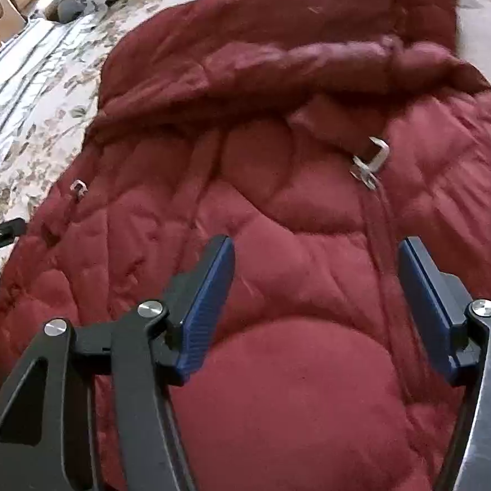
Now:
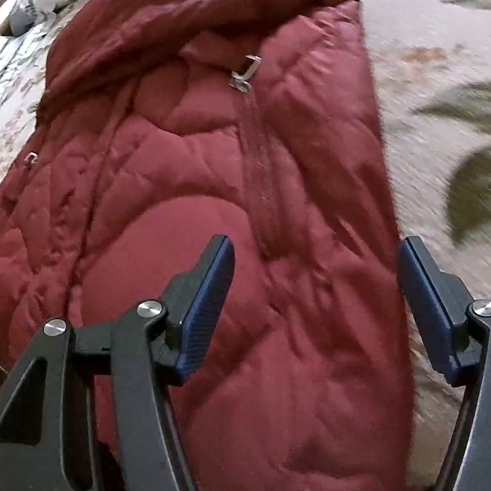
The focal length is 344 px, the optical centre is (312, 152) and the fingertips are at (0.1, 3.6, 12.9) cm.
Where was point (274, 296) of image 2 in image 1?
[415, 439]
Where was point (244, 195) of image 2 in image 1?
[385, 330]
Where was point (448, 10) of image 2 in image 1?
out of view
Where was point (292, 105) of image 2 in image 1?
[445, 234]
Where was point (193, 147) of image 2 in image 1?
[313, 254]
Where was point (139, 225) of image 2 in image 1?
[248, 342]
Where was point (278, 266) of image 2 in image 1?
[422, 411]
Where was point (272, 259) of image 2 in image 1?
[415, 403]
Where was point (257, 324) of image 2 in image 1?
[399, 467]
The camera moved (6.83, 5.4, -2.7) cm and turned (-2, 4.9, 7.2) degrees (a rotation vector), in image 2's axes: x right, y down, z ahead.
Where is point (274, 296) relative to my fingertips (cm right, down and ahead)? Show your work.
In image 1: (415, 439)
Lens distortion: too large to triangulate
Depth ≈ 14.3 cm
Right of the camera ≈ -1.7 cm
Down from the camera ≈ 6.4 cm
From the fingertips = (right, down, depth) − fingertips = (-1.7, 6.4, 14.3) − (0.1, 3.6, 12.9) = (-1.8, 2.8, 1.4) cm
Is that point where the fingertips would close? no
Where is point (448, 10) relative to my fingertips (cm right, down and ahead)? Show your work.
In image 1: out of view, so can't triangulate
Depth ≈ 24.4 cm
Right of the camera ≈ 11.0 cm
Down from the camera ≈ -11.4 cm
From the fingertips = (right, down, depth) − fingertips = (11.0, -11.4, 24.4) − (0.1, 3.6, 12.9) = (10.9, -15.0, 11.5) cm
Is that point where the fingertips would close? no
